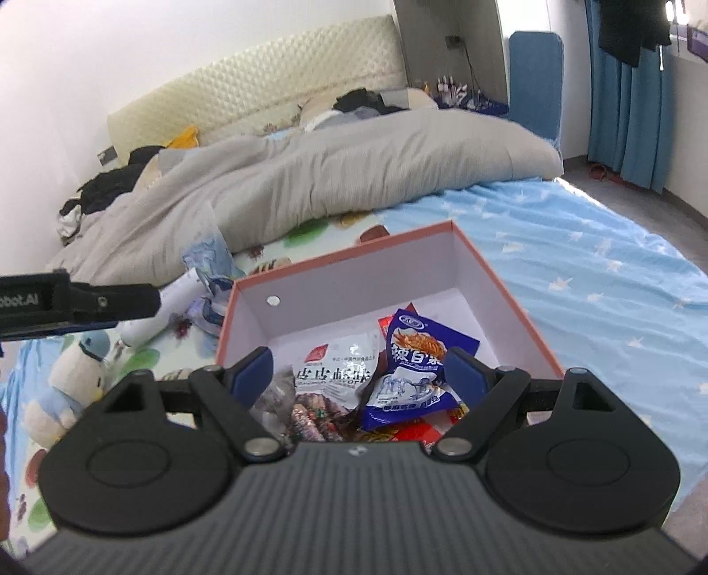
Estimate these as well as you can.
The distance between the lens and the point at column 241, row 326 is 400 millimetres.
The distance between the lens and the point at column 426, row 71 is 1654 millimetres.
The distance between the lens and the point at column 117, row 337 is 568 millimetres.
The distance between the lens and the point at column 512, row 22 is 1159 millimetres.
